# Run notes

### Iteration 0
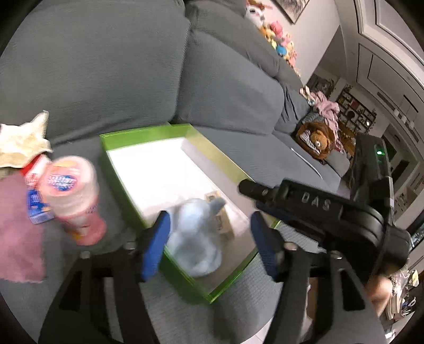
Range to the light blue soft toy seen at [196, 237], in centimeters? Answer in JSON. {"estimate_cm": 15.6}
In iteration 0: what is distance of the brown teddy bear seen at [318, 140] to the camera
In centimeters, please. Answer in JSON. {"estimate_cm": 99.4}
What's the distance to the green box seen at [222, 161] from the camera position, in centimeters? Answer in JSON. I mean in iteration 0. {"estimate_cm": 31.4}

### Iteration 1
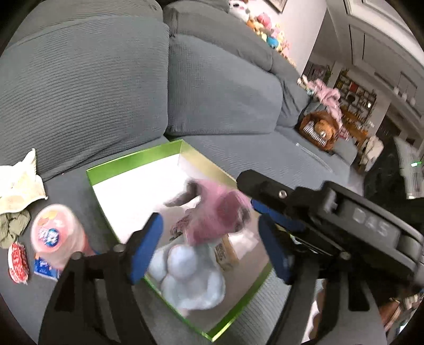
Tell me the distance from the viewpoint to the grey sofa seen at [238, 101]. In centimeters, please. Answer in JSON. {"estimate_cm": 55.0}
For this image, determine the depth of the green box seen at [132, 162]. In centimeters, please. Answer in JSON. {"estimate_cm": 25.6}
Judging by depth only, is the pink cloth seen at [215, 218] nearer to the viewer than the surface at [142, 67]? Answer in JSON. {"estimate": true}
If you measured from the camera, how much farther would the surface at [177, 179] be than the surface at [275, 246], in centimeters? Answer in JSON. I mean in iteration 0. {"estimate_cm": 22.9}

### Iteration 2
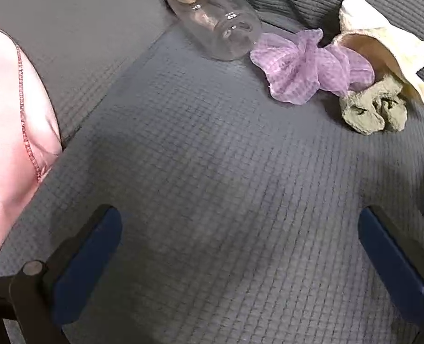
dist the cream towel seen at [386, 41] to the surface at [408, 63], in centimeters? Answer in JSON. {"estimate_cm": 12.9}

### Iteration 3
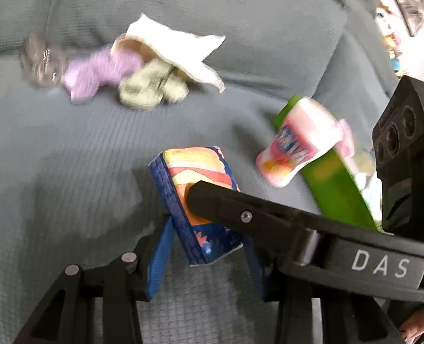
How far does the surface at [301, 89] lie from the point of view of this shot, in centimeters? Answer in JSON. {"estimate_cm": 46.1}

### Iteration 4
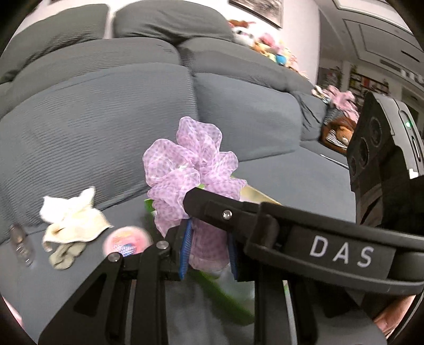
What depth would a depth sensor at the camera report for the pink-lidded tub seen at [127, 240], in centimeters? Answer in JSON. {"estimate_cm": 16.1}

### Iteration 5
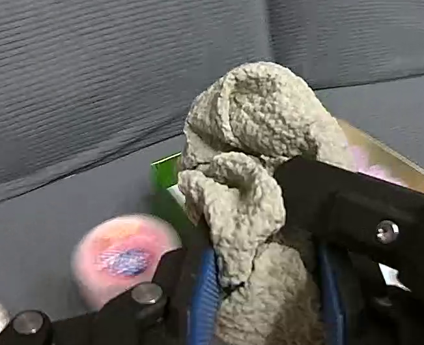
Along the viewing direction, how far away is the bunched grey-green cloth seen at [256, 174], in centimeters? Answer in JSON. {"estimate_cm": 11.3}
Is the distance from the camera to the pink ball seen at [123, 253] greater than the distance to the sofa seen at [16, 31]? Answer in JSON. {"estimate": false}
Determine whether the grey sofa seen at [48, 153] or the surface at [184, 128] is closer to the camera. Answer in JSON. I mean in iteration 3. {"estimate": "grey sofa seen at [48, 153]"}
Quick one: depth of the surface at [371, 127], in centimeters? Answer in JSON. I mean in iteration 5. {"estimate_cm": 50.9}
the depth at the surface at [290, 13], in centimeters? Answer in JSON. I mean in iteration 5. {"estimate_cm": 52.7}
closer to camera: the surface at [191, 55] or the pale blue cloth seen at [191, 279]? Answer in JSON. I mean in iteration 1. {"estimate": "pale blue cloth seen at [191, 279]"}
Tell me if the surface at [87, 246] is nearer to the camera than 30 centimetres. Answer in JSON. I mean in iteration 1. {"estimate": true}
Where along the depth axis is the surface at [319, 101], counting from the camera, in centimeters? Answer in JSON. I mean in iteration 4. {"estimate_cm": 104.5}
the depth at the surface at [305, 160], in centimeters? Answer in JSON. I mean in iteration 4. {"estimate_cm": 68.8}
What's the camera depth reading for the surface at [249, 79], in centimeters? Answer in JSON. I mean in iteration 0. {"estimate_cm": 56.4}
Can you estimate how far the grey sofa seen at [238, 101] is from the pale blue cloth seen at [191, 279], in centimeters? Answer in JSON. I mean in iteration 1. {"estimate_cm": 56.9}
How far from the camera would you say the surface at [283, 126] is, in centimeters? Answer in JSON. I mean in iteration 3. {"estimate_cm": 21.6}
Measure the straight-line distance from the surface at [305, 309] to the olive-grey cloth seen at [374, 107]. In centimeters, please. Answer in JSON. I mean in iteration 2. {"estimate_cm": 19.7}
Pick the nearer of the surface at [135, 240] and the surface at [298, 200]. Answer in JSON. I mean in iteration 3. {"estimate": "surface at [135, 240]"}
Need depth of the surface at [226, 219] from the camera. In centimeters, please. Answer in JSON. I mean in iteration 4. {"estimate_cm": 7.5}
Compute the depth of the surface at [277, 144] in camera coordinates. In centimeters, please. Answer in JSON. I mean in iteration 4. {"estimate_cm": 69.5}
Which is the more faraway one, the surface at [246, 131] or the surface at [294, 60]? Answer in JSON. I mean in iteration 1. {"estimate": "surface at [294, 60]"}
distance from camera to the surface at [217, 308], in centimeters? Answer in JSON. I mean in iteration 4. {"estimate_cm": 17.8}
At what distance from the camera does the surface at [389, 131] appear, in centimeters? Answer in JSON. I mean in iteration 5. {"estimate_cm": 50.0}
